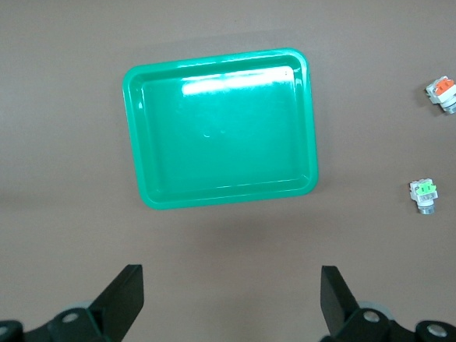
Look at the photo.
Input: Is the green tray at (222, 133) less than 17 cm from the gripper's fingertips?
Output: No
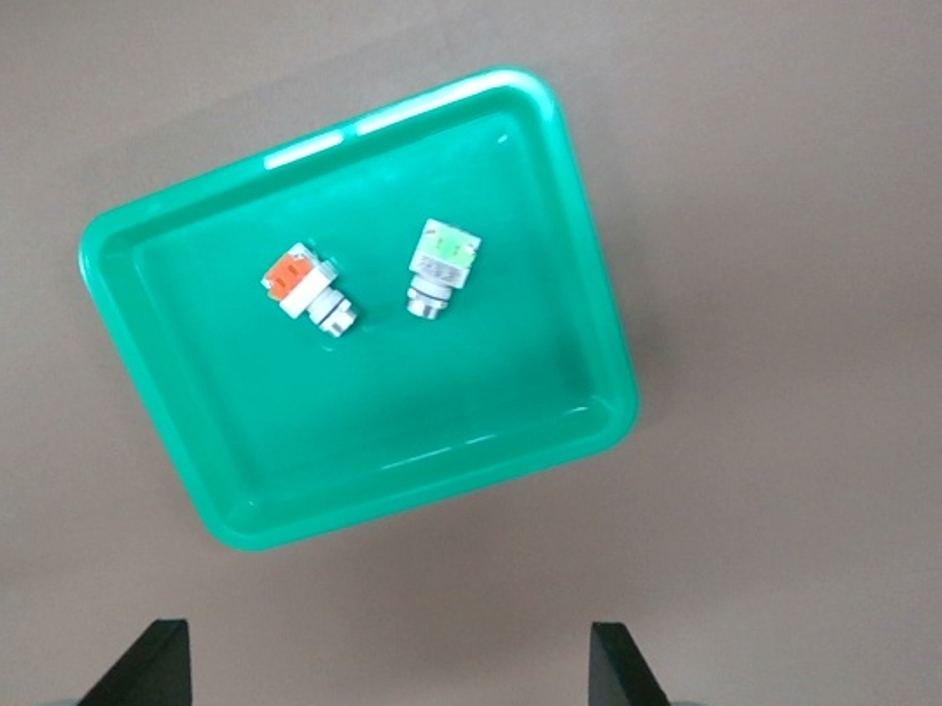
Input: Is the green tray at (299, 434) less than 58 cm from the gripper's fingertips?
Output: Yes
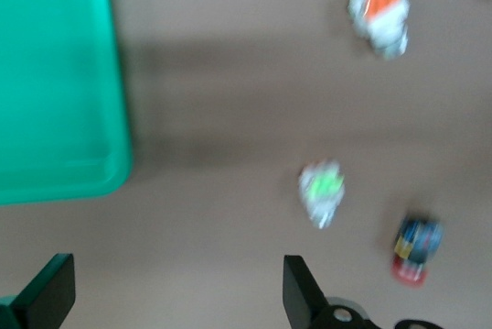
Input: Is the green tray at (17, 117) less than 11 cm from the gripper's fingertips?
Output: No
